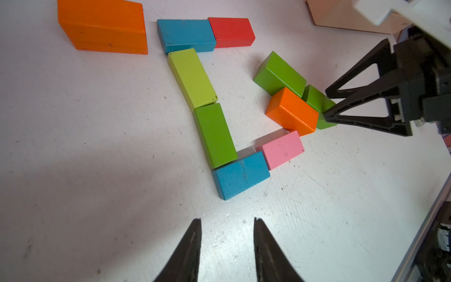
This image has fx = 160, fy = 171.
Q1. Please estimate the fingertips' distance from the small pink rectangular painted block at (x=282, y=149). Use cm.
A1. ~12.3 cm

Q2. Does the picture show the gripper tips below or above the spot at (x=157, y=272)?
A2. above

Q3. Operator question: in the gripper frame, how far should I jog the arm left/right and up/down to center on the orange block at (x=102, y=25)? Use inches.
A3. 4.0 in left, 4.2 in up

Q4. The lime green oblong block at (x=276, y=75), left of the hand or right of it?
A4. right

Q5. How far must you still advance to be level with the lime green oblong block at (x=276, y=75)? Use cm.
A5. ~14.1 cm

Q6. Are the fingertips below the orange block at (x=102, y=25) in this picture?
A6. yes

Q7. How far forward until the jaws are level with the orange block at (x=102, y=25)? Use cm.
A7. ~9.0 cm

